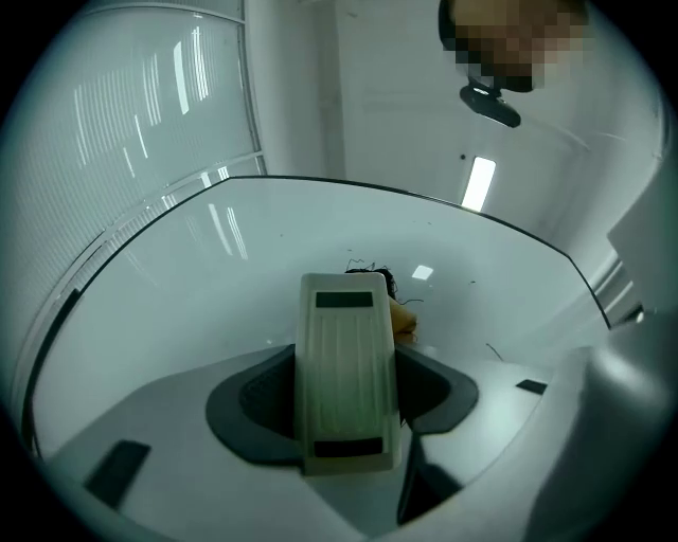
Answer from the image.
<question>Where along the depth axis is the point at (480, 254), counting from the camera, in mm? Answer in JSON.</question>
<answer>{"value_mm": 192}</answer>
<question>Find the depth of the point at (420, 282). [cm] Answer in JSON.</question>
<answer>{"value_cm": 15.5}</answer>
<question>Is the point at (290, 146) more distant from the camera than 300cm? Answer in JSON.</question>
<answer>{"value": false}</answer>
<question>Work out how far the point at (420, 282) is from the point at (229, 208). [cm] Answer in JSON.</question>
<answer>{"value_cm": 36.4}</answer>
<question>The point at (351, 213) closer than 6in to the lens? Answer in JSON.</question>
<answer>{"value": false}</answer>
